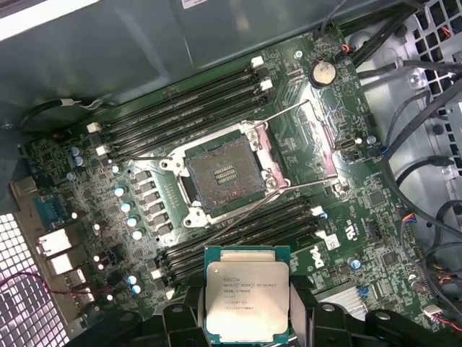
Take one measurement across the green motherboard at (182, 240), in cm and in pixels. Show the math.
Real size ~ 30.2 cm
Opposite edges: (63, 278), (382, 177)
Apparent size = sqrt((382 - 63)**2 + (278 - 177)**2) = 335 px
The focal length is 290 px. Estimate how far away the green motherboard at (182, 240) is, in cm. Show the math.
Depth = focal length * real size / apparent size = 290 * 30.2 / 335 = 26.1 cm
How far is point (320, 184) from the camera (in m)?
0.264
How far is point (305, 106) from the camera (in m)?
0.259
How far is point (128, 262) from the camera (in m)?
0.264
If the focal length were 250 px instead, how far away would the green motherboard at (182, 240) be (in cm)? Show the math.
Depth = focal length * real size / apparent size = 250 * 30.2 / 335 = 22.5 cm
